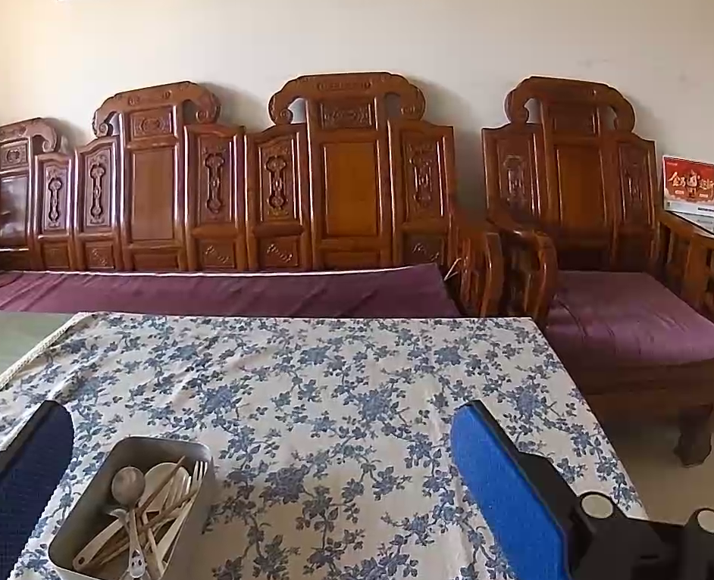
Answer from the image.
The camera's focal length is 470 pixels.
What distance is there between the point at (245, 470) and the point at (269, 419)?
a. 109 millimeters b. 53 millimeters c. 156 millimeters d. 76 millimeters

a

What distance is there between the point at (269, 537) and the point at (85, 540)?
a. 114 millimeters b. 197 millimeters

b

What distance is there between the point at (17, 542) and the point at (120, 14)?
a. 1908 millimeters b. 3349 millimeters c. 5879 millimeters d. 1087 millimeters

a

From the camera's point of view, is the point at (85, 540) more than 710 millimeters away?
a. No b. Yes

a

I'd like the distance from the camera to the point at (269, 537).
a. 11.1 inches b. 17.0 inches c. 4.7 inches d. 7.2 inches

b

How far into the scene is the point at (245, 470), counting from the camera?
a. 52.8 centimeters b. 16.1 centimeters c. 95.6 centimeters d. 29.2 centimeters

a

